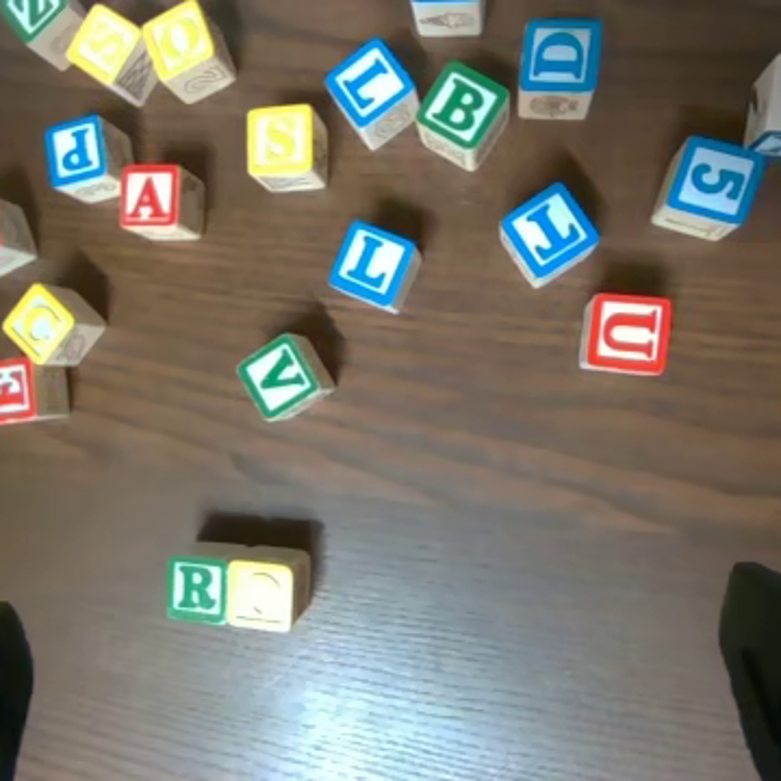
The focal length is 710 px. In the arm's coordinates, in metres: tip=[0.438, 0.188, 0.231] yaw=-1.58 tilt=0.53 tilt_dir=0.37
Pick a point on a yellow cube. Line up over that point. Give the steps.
Yellow cube: pixel (267, 586)
Where the gripper would land: (460, 492)
Offset right in the image ≈ -0.083 m
Offset up in the image ≈ -0.042 m
Image right, in the arm's axes = (cos(yaw), sin(yaw)) = (cos(-1.58), sin(-1.58)) = (-0.009, -1.000)
Image up, in the arm's axes = (-sin(yaw), cos(yaw)) = (1.000, -0.009)
Move = offset right × image right + offset up × image up = -0.083 × (-0.009, -1.000) + (-0.042) × (1.000, -0.009) = (-0.041, 0.083) m
New position = tip + move = (0.438, 0.188) + (-0.041, 0.083) = (0.397, 0.271) m
Distance to move = √((-0.041)² + 0.083²) = 0.093 m
Lined up already (within 0.02 m)? 0.093 ≥ 0.02, so no
